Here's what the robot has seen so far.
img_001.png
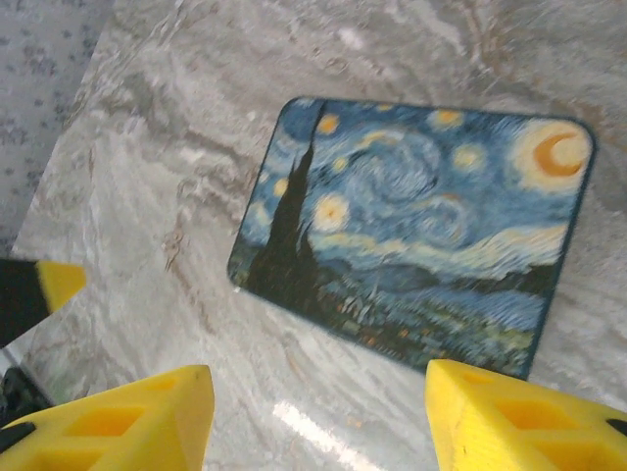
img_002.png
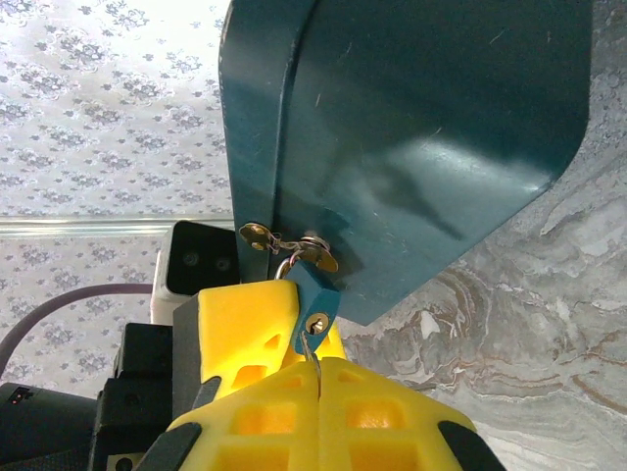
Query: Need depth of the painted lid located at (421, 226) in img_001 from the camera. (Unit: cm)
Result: It's about 18.7 cm away.
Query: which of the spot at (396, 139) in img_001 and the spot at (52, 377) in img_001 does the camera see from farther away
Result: Farther: the spot at (52, 377) in img_001
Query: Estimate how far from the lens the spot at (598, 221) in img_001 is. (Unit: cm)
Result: Roughly 21.4 cm.
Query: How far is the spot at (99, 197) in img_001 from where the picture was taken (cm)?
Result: It's about 47.0 cm away.
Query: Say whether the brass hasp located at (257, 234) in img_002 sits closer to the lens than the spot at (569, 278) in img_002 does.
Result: Yep.
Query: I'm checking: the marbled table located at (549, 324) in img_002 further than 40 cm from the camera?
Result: Nope.
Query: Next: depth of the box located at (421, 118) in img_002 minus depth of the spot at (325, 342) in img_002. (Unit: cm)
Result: -6.3 cm.
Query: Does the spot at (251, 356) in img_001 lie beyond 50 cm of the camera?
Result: Nope.
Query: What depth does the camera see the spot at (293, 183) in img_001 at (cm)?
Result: Around 23.2 cm.
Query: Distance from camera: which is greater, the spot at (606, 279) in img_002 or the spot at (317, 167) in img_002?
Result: The spot at (606, 279) in img_002 is farther.
